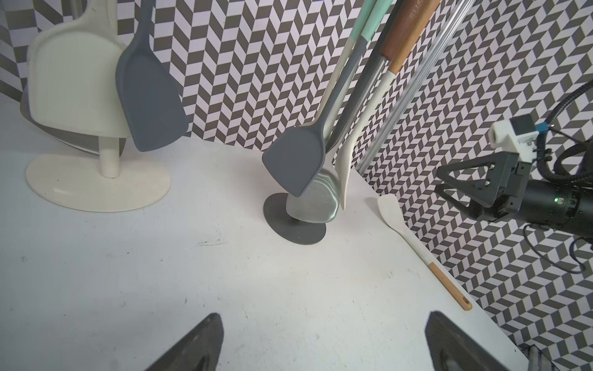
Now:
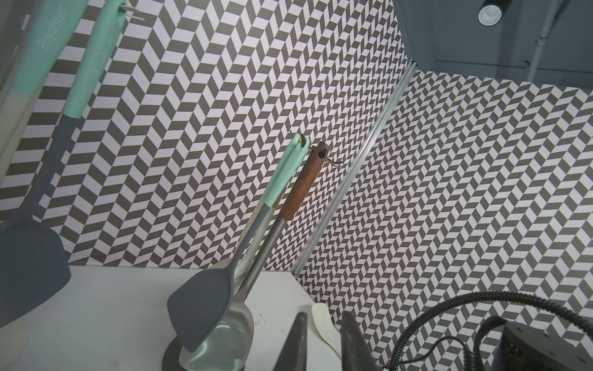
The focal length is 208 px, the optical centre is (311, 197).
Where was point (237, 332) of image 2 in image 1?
[329, 189]
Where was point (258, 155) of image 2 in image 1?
[332, 16]
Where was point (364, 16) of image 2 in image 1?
out of view
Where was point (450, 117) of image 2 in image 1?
out of view
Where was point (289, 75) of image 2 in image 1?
out of view
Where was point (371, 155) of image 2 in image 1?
[476, 16]
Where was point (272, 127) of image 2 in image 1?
out of view
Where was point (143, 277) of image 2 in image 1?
[232, 153]
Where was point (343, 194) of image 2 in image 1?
[425, 79]
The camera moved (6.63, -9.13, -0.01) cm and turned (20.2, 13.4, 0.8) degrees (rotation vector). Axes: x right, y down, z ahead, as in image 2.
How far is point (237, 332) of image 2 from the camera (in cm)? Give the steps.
Match in image 1: (329, 189)
Lens distortion: small, but non-square pixels can throw off triangulation
Depth ~ 32.5 cm
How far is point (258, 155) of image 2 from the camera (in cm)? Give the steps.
Match in image 1: (332, 16)
Lens distortion: small, but non-square pixels can throw off triangulation
Depth ~ 57.5 cm
